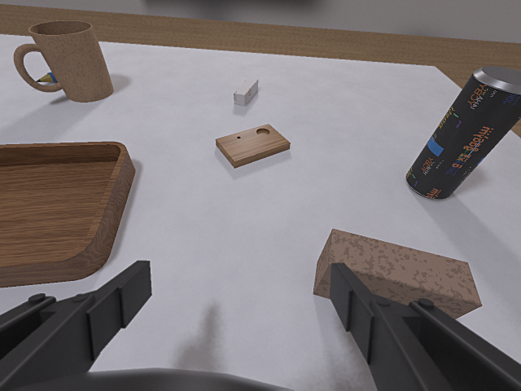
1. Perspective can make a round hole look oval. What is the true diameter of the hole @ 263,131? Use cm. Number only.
2
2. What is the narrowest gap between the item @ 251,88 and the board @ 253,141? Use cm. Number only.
8
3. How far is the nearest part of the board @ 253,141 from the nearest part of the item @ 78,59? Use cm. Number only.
23
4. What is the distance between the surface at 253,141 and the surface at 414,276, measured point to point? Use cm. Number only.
24
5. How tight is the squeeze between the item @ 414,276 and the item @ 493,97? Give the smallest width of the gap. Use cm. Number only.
12
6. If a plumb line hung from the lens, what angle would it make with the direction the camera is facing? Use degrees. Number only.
43
